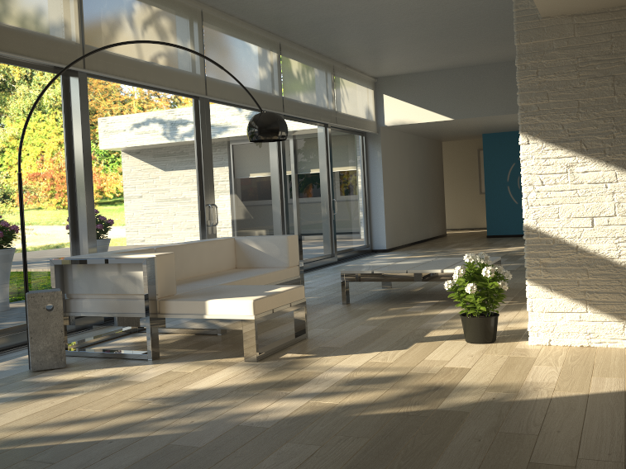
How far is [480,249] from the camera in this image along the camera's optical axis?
12405mm

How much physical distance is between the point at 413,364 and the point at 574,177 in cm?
146

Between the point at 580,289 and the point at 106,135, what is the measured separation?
3922 mm

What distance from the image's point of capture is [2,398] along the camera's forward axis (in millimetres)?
3771

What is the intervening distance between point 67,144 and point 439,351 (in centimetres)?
336

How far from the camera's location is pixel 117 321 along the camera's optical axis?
4.74 metres

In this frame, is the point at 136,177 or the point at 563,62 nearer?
the point at 563,62

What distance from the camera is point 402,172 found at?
45.8ft

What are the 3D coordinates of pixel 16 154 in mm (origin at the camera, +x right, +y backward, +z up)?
(-2179, -5306, 586)

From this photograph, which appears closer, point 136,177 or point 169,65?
point 136,177

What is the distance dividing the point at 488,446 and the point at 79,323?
3064mm

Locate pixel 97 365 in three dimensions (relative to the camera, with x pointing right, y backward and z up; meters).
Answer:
(-1.32, -4.49, -0.81)

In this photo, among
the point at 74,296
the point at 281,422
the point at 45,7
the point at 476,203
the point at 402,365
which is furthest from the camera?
the point at 476,203

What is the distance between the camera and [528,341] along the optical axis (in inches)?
181

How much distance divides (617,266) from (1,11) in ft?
14.3

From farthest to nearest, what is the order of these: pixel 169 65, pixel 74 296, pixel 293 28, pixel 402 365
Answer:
pixel 293 28
pixel 169 65
pixel 74 296
pixel 402 365

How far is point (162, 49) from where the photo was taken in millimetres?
6802

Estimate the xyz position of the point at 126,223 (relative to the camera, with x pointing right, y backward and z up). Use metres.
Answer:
(-1.63, -6.34, 0.10)

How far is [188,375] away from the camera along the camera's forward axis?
13.5 ft

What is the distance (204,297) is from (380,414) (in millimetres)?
1735

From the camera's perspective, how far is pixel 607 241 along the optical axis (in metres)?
4.29

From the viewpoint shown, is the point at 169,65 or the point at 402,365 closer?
the point at 402,365

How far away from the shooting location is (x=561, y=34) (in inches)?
170
